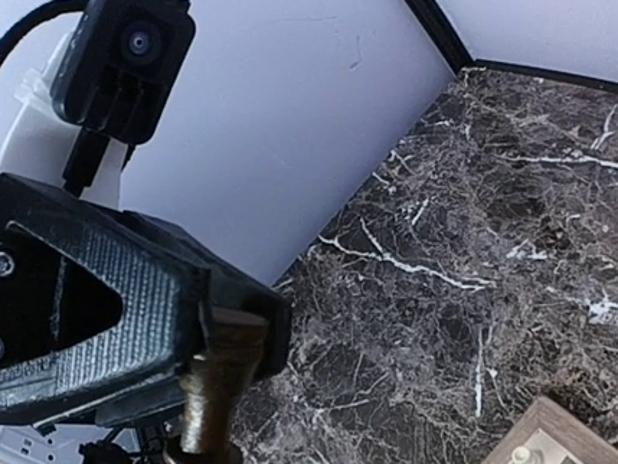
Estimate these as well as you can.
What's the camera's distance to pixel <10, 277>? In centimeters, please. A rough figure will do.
The depth is 11 cm.
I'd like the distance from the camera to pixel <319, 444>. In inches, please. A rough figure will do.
I'd estimate 19 in.
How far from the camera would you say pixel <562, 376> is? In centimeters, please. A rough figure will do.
That's 37 cm.
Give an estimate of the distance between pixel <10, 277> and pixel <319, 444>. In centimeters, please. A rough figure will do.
Somewhere around 44 cm.
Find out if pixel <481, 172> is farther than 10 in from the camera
Yes.
